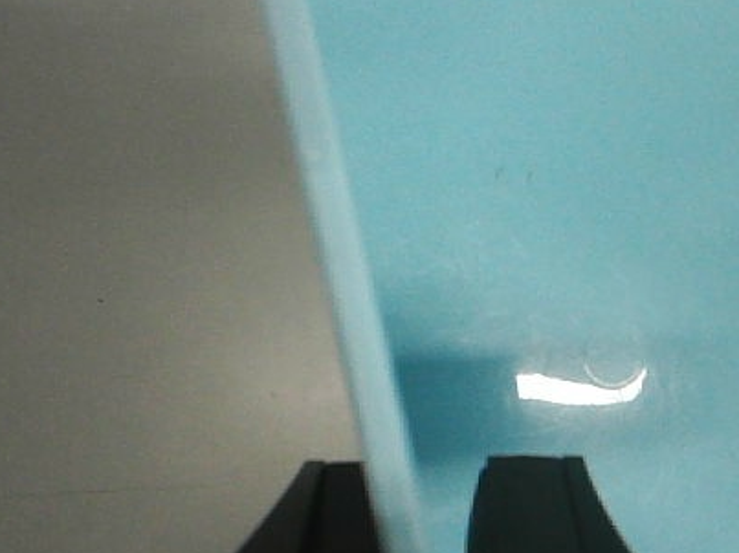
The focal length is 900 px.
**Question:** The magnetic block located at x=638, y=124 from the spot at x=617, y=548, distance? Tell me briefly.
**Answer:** This photo doesn't show any magnetic block.

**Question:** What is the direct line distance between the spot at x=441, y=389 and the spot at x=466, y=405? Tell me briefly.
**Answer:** Roughly 0.2 inches.

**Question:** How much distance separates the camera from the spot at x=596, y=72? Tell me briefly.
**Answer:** 6.8 inches or so.

